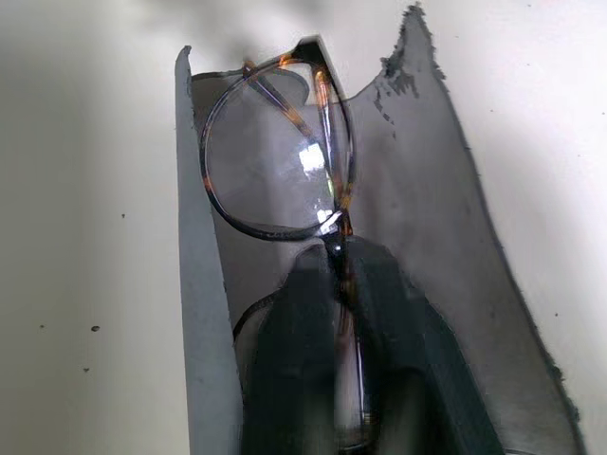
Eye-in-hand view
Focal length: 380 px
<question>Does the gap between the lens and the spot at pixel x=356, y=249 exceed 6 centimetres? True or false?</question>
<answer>True.</answer>
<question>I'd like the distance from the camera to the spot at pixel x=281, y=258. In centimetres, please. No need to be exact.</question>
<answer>12</answer>
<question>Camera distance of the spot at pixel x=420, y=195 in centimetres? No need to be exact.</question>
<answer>16</answer>
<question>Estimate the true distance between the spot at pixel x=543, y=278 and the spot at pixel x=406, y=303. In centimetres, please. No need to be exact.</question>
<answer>11</answer>
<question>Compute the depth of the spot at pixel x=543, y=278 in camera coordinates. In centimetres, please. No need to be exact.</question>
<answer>15</answer>
